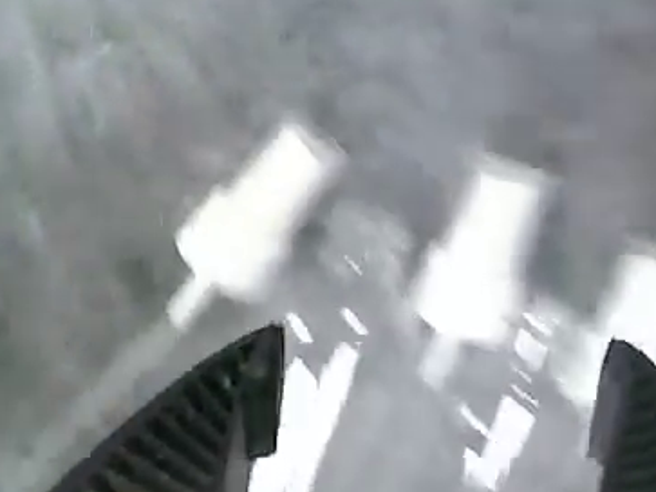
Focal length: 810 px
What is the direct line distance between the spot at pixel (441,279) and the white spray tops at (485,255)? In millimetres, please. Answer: Approximately 13 millimetres.
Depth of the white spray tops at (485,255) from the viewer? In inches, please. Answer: It's roughly 8.2 inches from the lens.
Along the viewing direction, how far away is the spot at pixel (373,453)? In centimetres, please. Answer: The camera is 22.3 centimetres from the spot at pixel (373,453).
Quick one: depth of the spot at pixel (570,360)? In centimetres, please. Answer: Estimated at 20.9 centimetres.
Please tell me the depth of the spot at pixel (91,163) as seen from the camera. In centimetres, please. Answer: About 21.4 centimetres.
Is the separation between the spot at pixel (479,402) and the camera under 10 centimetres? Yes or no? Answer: No
